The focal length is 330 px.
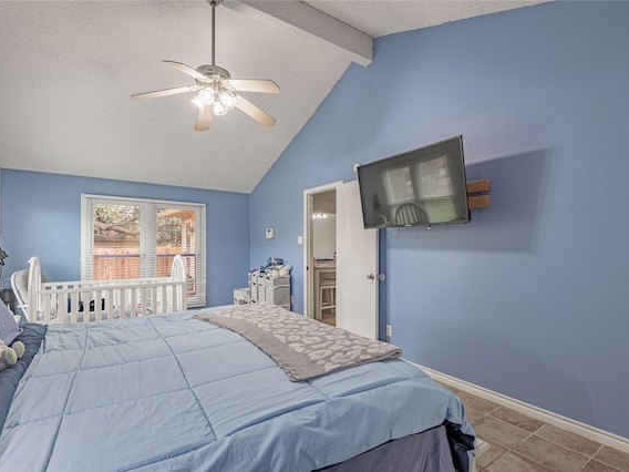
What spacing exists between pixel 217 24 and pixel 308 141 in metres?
1.89

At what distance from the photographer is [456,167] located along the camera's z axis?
246cm

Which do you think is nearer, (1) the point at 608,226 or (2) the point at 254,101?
(1) the point at 608,226

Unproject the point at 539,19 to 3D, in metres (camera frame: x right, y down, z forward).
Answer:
(1.55, -1.49, 2.29)

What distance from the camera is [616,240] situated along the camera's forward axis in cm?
198

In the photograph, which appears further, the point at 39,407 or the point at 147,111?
the point at 147,111

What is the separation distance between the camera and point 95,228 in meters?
4.70

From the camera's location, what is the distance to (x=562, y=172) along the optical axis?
7.17ft

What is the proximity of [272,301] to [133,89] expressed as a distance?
3.09m

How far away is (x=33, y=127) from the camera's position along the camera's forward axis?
12.0 ft

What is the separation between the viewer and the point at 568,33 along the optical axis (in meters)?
2.16

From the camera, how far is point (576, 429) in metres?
2.10

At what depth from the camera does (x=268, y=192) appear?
547 cm

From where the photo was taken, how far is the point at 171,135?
13.8ft

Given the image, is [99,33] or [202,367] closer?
[202,367]

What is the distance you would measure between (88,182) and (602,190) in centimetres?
568

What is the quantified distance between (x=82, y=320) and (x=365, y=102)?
3.84 meters

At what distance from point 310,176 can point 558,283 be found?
303 centimetres

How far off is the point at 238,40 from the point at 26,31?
5.74ft

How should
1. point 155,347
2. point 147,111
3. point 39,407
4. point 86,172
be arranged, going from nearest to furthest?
point 39,407 → point 155,347 → point 147,111 → point 86,172

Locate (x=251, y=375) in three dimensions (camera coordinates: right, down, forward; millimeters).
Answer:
(-271, 598, 1401)

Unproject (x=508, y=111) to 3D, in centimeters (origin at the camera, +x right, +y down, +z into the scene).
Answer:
(144, -92, 246)

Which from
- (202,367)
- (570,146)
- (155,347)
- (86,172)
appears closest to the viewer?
(202,367)
